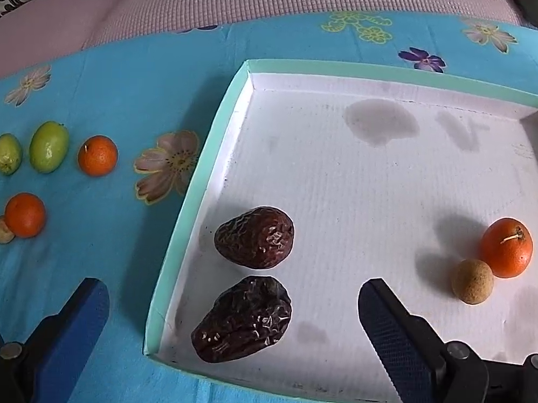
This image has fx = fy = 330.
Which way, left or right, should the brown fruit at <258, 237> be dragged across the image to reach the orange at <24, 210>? left
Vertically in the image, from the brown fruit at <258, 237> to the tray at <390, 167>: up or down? up
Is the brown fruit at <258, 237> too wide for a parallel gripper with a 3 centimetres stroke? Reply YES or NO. YES
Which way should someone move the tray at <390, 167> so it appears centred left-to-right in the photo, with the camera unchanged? left
